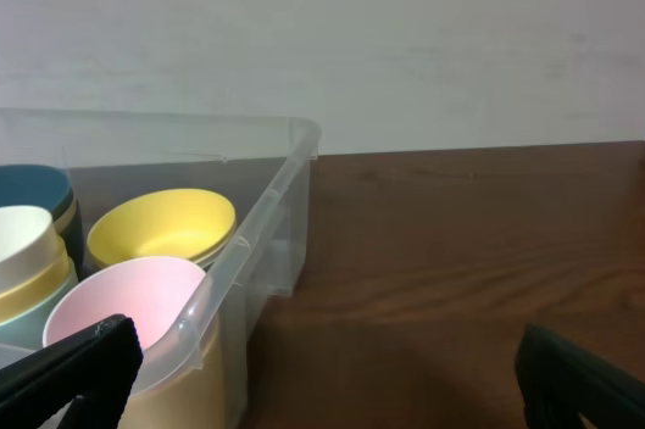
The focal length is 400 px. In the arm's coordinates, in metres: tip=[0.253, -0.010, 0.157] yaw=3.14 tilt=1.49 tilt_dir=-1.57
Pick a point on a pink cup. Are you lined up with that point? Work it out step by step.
Pink cup: at (143, 289)
Going straight down, the gripper lands: below the picture
Error right in the picture ≈ -0.100 m
Error up in the picture ≈ 0.094 m
Picture right, in the arm's axes = (cos(yaw), sin(yaw)) = (cos(3.14), sin(3.14)) = (-1.000, 0.002)
Picture up, in the arm's axes = (-sin(yaw), cos(yaw)) = (-0.002, -1.000)
Move = error right × picture right + error up × picture up = -0.100 × (-1.000, 0.002) + 0.094 × (-0.002, -1.000) = (0.100, -0.094) m
New position = tip + move = (0.253, -0.010) + (0.100, -0.094) = (0.353, -0.104) m
Length of the move = √(0.100² + (-0.094)²) = 0.137 m
Lined up (within 0.02 m)? 0.137 ≥ 0.02, so no
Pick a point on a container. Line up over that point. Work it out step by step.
Container: at (128, 155)
Going straight down, the gripper lands: below the picture
Error right in the picture ≈ -0.207 m
Error up in the picture ≈ 0.314 m
Picture right, in the arm's axes = (cos(yaw), sin(yaw)) = (cos(3.14), sin(3.14)) = (-1.000, 0.002)
Picture up, in the arm's axes = (-sin(yaw), cos(yaw)) = (-0.002, -1.000)
Move = error right × picture right + error up × picture up = -0.207 × (-1.000, 0.002) + 0.314 × (-0.002, -1.000) = (0.206, -0.314) m
New position = tip + move = (0.253, -0.010) + (0.206, -0.314) = (0.459, -0.324) m
Length of the move = √(0.206² + (-0.314)²) = 0.376 m
Lined up already (within 0.02 m)? 0.376 ≥ 0.02, so no
